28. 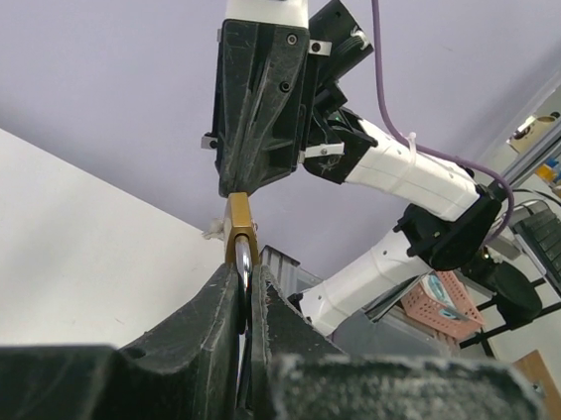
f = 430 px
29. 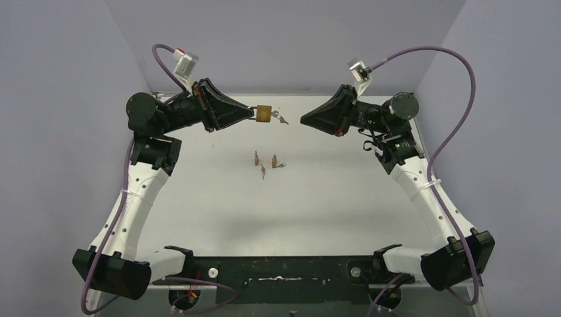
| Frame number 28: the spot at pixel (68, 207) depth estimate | 0.760 m |
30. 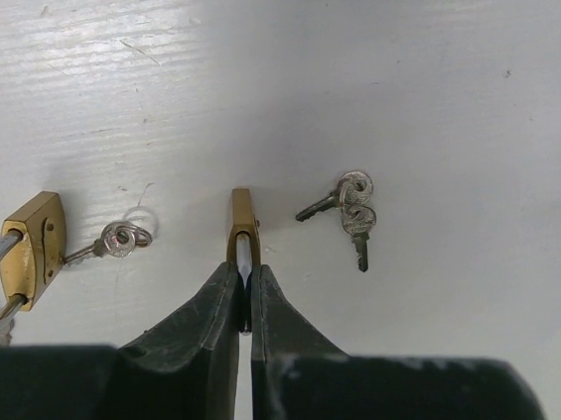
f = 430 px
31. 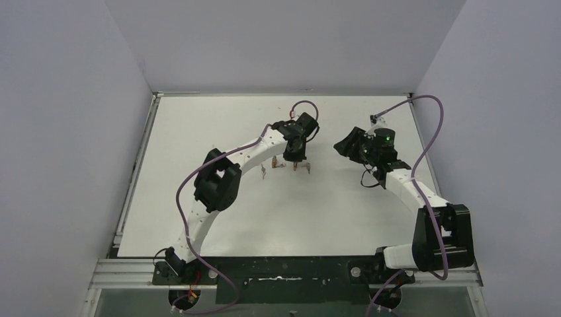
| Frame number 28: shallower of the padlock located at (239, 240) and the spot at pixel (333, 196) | The padlock located at (239, 240) |
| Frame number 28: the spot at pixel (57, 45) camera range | 0.768 m |
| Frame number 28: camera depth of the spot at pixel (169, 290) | 0.752 m |
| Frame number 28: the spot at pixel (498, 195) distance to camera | 0.519 m |
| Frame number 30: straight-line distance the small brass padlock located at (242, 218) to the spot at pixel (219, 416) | 0.084 m |
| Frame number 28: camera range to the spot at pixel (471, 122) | 0.851 m |
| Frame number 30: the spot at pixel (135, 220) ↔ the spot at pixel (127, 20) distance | 0.077 m |
